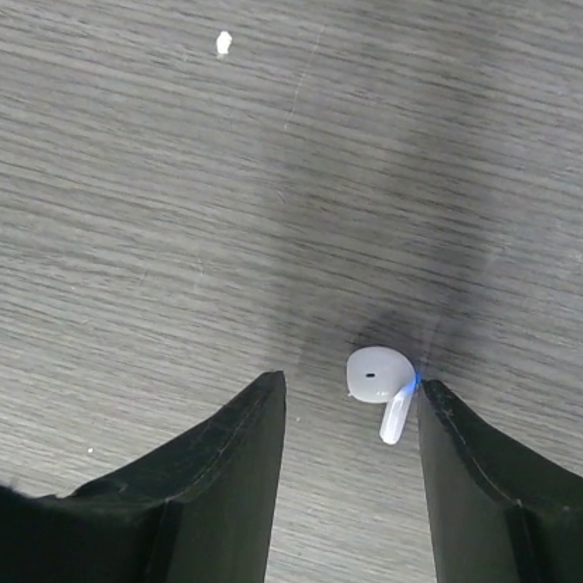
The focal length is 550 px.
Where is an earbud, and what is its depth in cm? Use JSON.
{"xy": [380, 372], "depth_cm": 14.2}
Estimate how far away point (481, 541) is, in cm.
7.3
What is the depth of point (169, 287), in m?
0.154
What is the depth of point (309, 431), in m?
0.167
